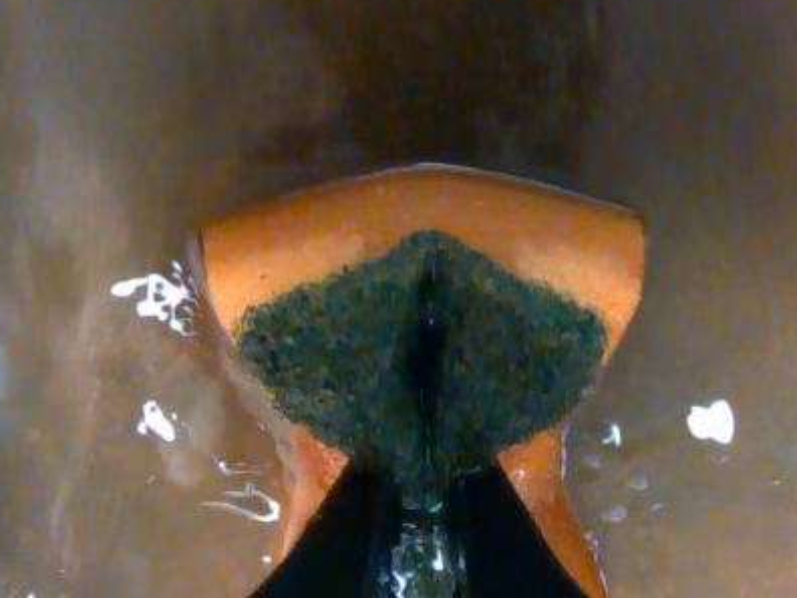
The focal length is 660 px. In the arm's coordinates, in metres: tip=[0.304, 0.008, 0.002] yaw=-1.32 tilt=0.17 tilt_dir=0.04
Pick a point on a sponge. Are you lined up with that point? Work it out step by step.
Sponge: at (423, 347)
Spot straight below the gripper: (414, 429)
Error right in the image ≈ 0.000 m
Error up in the image ≈ 0.026 m
Image right, in the arm's axes = (cos(yaw), sin(yaw)) = (cos(-1.32), sin(-1.32)) = (0.248, -0.969)
Image up, in the arm's axes = (-sin(yaw), cos(yaw)) = (0.969, 0.248)
Move = error right × image right + error up × image up = 0.000 × (0.248, -0.969) + 0.026 × (0.969, 0.248) = (0.025, 0.006) m
Target = tip + move = (0.304, 0.008) + (0.025, 0.006) = (0.329, 0.014) m
Length of the move = √(0.025² + 0.006²) = 0.026 m
Lined up (within 0.02 m)? 0.026 ≥ 0.02, so no
